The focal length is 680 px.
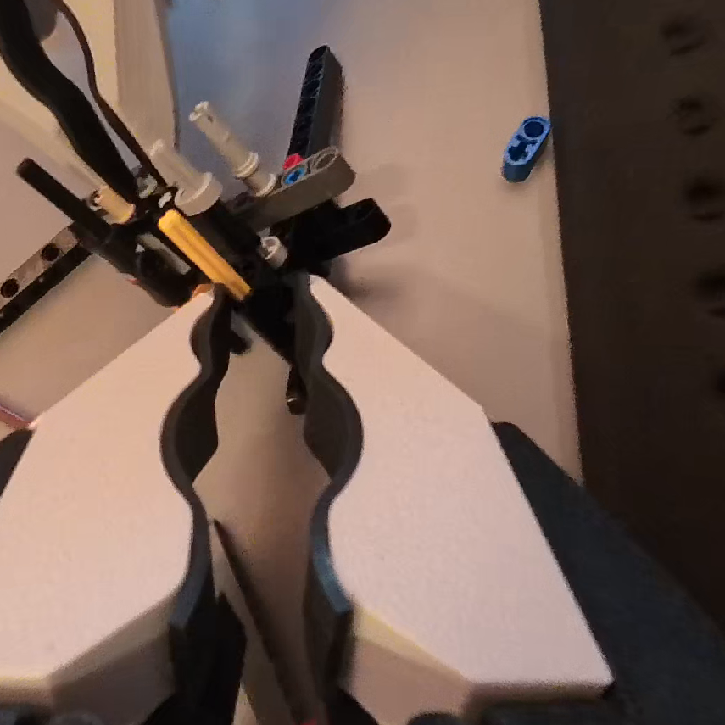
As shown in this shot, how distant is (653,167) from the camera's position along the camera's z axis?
0.163 m

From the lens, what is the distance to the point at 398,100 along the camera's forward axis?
0.200 meters

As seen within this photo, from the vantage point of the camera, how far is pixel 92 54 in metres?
0.132

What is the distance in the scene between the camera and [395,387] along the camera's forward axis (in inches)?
4.08

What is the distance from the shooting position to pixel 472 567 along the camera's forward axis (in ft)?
0.252

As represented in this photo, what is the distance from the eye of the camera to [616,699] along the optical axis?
0.066 metres

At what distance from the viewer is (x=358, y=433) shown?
94mm

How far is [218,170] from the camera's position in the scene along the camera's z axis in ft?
0.655

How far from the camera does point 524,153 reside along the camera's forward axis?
184 millimetres
